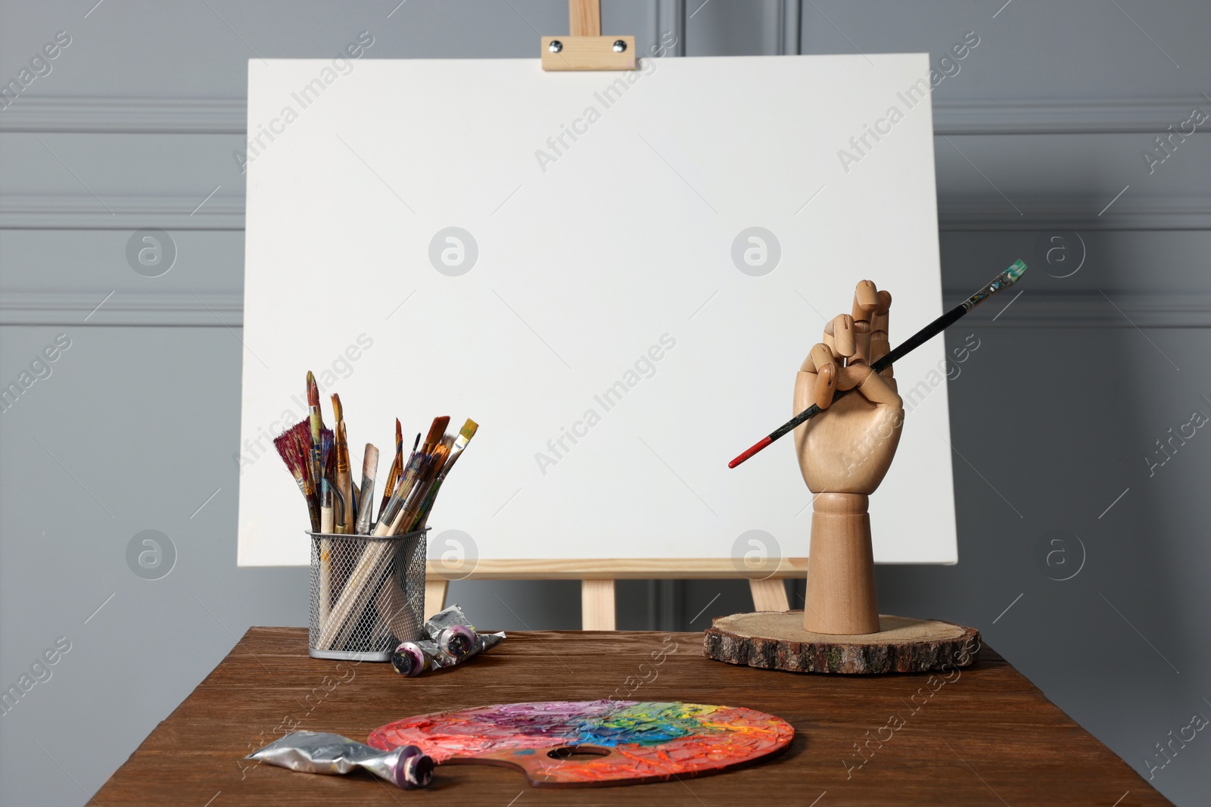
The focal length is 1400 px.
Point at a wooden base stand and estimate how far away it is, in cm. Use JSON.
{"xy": [839, 649], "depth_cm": 105.3}
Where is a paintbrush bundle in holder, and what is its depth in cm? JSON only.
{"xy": [354, 514], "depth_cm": 114.0}
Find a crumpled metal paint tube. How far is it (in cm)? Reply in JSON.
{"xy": [347, 758], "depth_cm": 83.1}
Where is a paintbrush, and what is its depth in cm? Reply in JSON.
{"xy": [898, 353], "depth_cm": 113.6}
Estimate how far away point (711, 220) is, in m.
1.527
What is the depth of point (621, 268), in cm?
152.2
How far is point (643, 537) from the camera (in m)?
1.468
